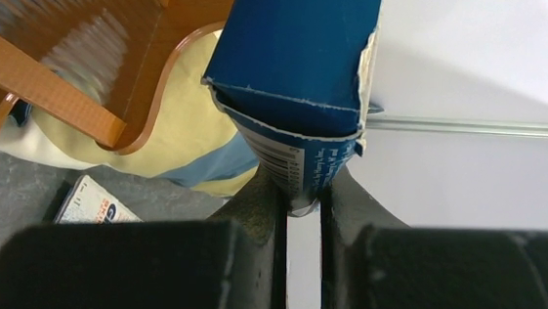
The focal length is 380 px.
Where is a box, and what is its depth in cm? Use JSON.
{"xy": [289, 69], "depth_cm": 6.8}
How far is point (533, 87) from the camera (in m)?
0.738
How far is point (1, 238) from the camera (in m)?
0.353
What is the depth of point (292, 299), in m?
0.855
